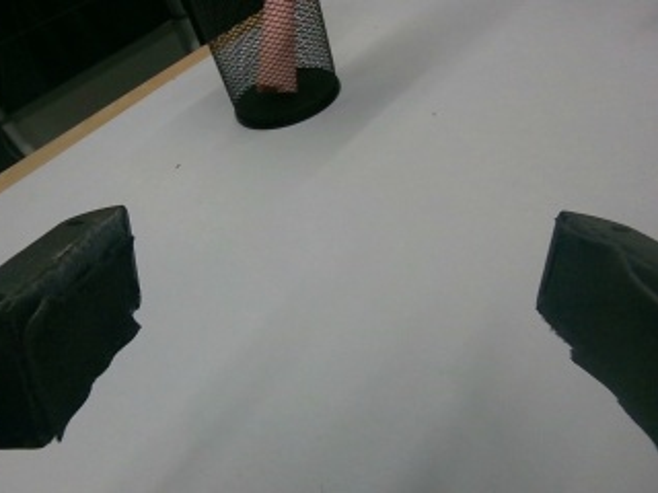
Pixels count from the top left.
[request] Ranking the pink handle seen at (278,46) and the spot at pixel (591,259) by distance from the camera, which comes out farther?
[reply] pink handle seen at (278,46)
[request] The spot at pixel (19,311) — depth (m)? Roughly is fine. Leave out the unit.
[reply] 0.06
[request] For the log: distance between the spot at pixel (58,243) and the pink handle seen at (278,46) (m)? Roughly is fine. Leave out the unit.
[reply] 0.25
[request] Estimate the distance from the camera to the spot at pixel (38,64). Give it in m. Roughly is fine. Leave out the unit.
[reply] 1.49
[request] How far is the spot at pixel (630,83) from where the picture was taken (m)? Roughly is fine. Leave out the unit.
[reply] 0.26
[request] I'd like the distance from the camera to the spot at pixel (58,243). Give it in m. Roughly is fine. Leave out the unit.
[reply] 0.08
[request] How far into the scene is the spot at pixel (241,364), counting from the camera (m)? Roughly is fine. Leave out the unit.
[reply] 0.18
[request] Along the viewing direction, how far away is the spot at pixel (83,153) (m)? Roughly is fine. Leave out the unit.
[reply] 0.37
